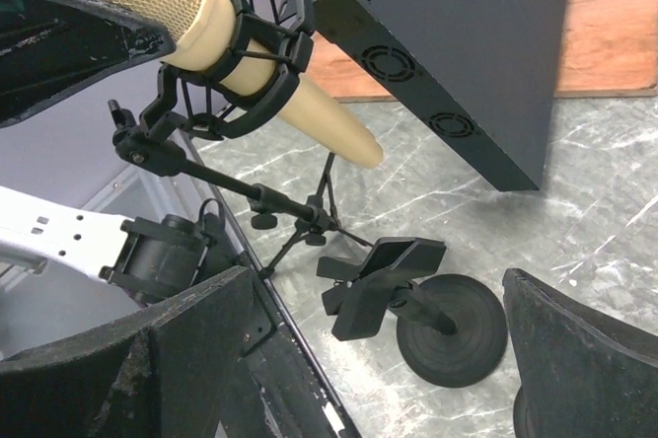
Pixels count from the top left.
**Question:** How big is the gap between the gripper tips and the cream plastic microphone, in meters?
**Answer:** 0.137 m

